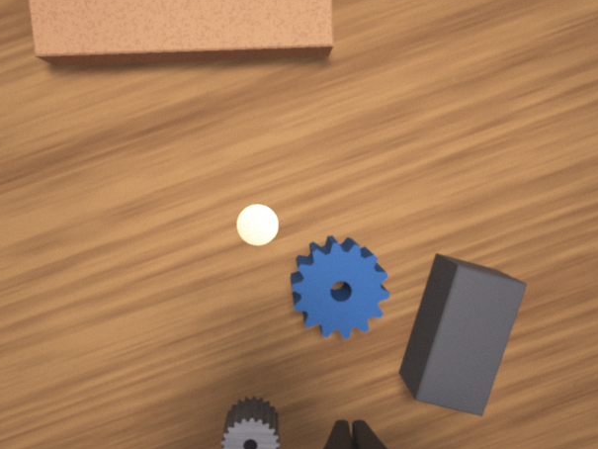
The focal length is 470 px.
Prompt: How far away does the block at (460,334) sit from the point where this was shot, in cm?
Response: 22.0 centimetres

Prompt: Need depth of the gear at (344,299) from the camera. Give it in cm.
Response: 22.7 centimetres

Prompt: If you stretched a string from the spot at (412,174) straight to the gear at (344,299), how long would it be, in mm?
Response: 74 millimetres

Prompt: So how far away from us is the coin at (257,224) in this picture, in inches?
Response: 9.4 inches

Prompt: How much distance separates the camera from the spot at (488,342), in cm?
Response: 22.1 centimetres

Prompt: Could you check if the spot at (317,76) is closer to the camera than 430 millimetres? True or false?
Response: true

